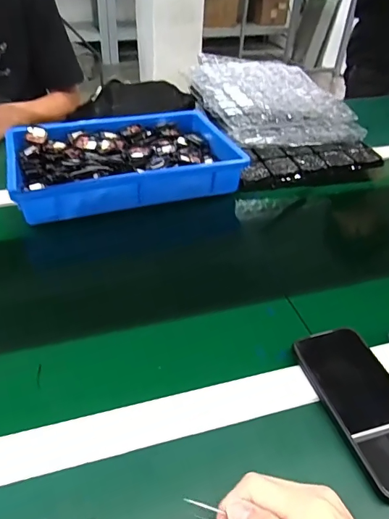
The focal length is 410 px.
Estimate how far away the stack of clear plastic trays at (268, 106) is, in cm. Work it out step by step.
Endpoints: (195, 97), (356, 115)
True size ≈ 34.5 cm
Size in pixels = √((356 - 195)² + (115 - 97)²) = 162 px
Depth = focal length × true size / size in pixels = 410 × 34.5 / 162 = 87.3 cm
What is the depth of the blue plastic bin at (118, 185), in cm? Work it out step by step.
Endpoints: (7, 190), (248, 155)
True size ≈ 42.8 cm
Size in pixels = √((248 - 7)² + (190 - 155)²) = 244 px
Depth = focal length × true size / size in pixels = 410 × 42.8 / 244 = 71.9 cm
